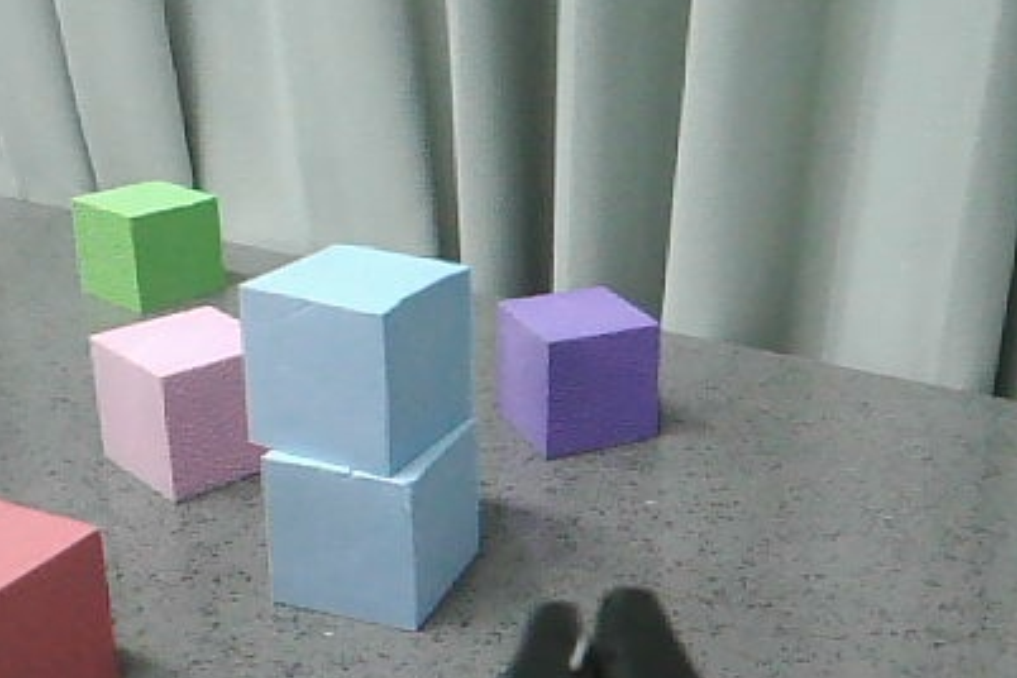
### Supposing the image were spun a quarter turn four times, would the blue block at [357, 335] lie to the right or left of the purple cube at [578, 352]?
left

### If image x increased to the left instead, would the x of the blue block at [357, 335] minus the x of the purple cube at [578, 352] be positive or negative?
positive

